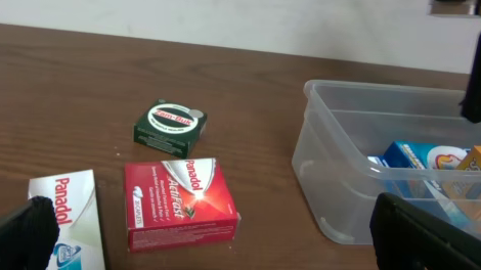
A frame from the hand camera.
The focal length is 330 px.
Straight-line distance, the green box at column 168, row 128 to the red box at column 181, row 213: 115 mm.
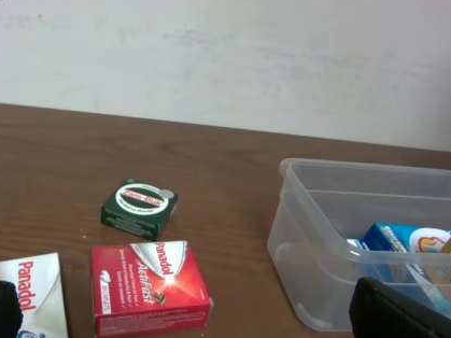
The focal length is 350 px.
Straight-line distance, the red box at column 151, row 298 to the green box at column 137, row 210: 113 mm.
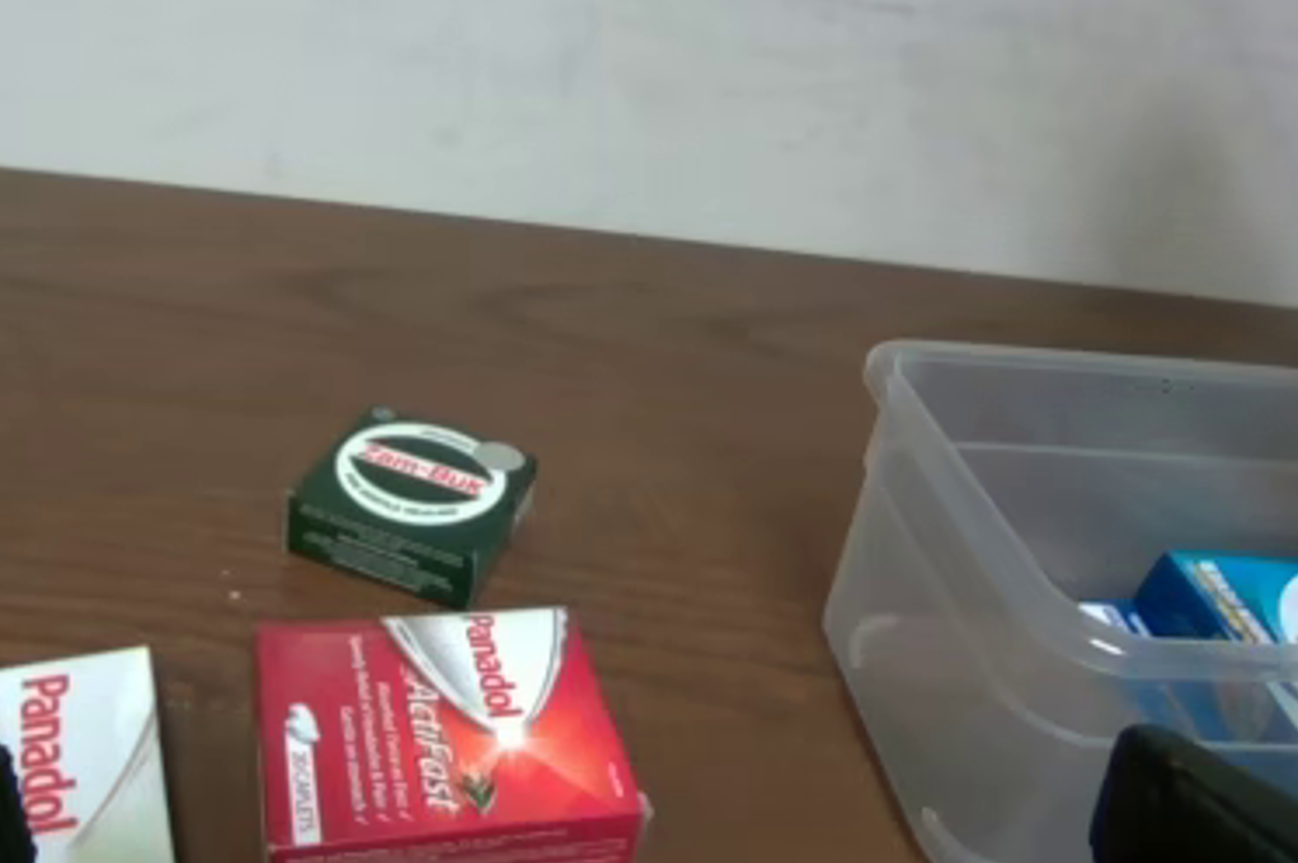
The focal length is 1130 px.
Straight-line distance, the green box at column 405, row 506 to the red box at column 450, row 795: 115 mm.
